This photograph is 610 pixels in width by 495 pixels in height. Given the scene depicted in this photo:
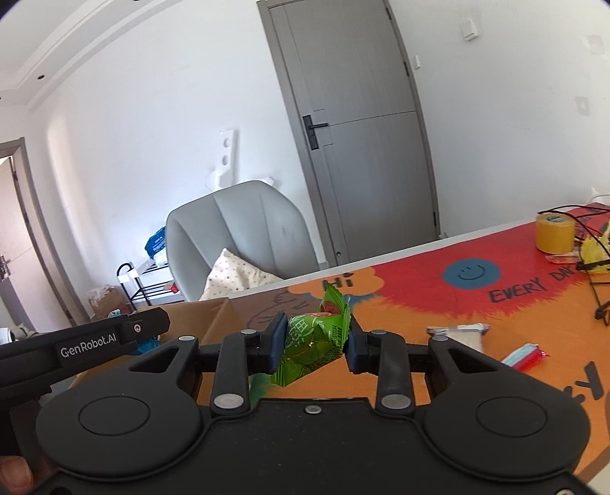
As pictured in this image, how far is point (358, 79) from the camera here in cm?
156.9

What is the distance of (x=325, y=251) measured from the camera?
1.993 metres

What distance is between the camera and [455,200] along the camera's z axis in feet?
5.089

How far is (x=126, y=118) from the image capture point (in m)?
1.604

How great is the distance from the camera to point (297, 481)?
3.6cm

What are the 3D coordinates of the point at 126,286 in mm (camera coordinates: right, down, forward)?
(-1537, 287, 1961)

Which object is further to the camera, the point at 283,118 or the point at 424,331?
the point at 283,118

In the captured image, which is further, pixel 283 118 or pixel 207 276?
pixel 283 118

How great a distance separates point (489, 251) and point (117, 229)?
7.971 feet

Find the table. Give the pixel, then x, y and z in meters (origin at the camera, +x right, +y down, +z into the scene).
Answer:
(419,301), at (0.145, 0.068, 0.366)

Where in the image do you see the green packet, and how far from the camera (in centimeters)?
(311, 343), 11.7 centimeters

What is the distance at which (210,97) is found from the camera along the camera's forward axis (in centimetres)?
159.4

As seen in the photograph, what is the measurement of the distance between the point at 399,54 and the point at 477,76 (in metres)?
0.836

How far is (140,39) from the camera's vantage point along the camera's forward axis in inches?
53.69

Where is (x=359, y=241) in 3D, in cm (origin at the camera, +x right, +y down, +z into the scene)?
(32.4, -6.7, 198.6)

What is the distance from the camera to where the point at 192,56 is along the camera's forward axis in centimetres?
147.0

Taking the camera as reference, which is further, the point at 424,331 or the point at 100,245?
the point at 100,245

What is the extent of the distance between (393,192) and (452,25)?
1.176 meters

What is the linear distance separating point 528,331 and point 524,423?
0.953ft

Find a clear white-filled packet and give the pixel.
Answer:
[458, 335]
